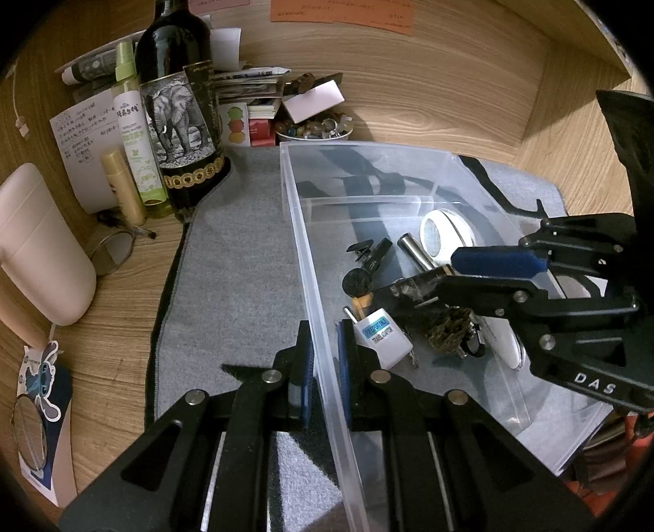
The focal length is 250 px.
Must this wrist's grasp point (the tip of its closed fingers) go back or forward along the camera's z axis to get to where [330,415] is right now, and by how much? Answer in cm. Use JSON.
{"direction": "back", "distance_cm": 6.0}

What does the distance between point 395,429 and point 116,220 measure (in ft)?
1.194

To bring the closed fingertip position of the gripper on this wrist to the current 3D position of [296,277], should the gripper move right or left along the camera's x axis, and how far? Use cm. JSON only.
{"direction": "left", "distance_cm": 2.4}

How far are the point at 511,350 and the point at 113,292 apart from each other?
0.348m

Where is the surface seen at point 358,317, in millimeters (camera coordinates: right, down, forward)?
(21, 36, 170)

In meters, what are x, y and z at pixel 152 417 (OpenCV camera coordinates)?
(-0.120, 0.104, 0.118)

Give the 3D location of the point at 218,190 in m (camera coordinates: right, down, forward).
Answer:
(-0.107, -0.073, 0.222)

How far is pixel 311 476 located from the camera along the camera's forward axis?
0.345ft

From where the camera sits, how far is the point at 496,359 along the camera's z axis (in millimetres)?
157

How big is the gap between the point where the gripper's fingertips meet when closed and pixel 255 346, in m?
0.058

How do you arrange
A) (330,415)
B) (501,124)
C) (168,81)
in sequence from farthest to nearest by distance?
1. (501,124)
2. (168,81)
3. (330,415)

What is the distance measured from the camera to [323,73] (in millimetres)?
296

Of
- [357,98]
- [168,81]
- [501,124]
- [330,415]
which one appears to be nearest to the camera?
[330,415]

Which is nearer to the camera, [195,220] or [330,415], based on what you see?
[330,415]

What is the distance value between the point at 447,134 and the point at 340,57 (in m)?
0.245

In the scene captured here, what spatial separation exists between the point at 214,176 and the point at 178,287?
0.111m

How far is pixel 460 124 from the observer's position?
376mm

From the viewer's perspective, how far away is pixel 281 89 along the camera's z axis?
230 mm

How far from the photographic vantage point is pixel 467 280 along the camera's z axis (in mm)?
113

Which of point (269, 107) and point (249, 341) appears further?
point (269, 107)

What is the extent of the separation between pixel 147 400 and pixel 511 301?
229mm

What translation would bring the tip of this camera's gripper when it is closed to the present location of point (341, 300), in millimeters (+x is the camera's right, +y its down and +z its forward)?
(11, -9, 54)

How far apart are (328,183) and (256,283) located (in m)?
0.103

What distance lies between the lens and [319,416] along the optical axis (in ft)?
0.424

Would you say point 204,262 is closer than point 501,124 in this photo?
Yes

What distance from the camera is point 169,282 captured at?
0.191 meters

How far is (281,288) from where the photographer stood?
18.9 centimetres
